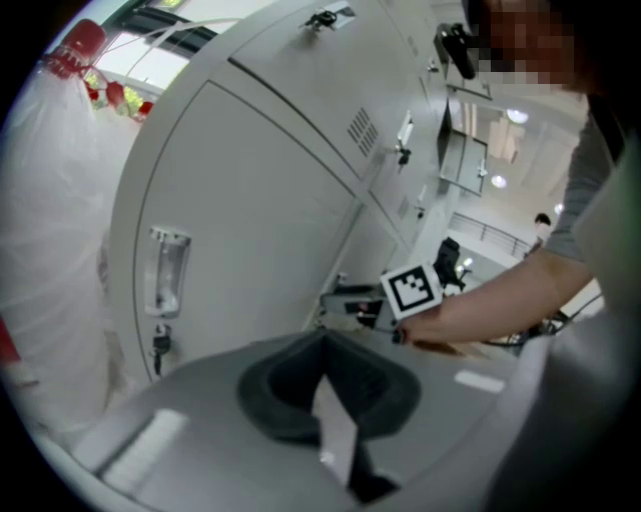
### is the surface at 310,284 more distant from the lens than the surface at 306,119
yep

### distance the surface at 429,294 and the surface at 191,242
0.285 m

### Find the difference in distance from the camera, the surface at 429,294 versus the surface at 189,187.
0.059 m

